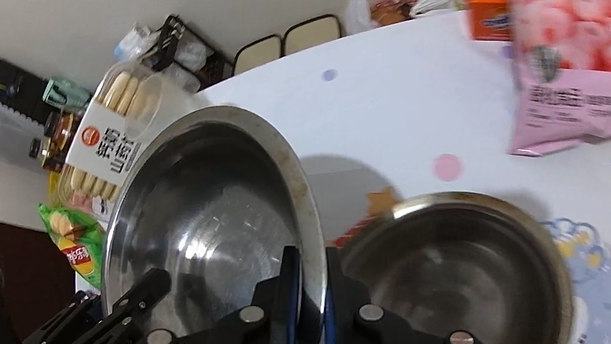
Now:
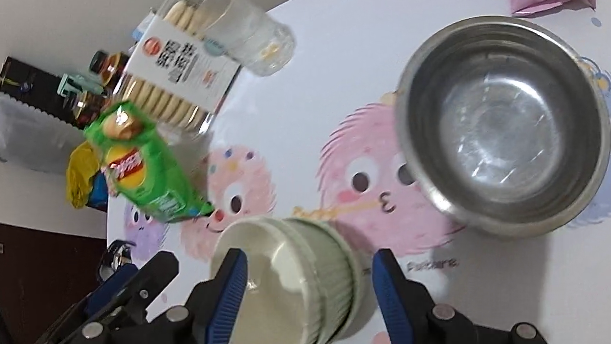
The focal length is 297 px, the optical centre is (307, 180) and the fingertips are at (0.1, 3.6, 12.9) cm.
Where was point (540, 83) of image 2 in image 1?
[506, 270]
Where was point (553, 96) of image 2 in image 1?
[516, 287]
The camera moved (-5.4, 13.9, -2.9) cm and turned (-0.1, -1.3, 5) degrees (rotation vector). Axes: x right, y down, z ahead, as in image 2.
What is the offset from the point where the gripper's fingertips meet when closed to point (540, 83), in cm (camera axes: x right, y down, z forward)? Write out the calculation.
Match in image 1: (506, 270)
Lens distortion: too large to triangulate
Estimated depth ≈ 19.9 cm
Right of the camera ≈ 21.3 cm
Down from the camera ≈ -8.8 cm
Offset = (right, down, depth) − fingertips = (21.3, -8.8, 19.9) − (0.1, 3.6, 12.9) = (21.2, -12.4, 7.0) cm
Between the fingers? no
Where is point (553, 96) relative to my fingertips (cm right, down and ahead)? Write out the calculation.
Match in image 1: (516, 287)
Lens distortion: too large to triangulate
Estimated depth ≈ 19.5 cm
Right of the camera ≈ 22.6 cm
Down from the camera ≈ -7.7 cm
Offset = (right, down, depth) − fingertips = (22.6, -7.7, 19.5) − (0.1, 3.6, 12.9) = (22.5, -11.3, 6.6) cm
Between the fingers? no
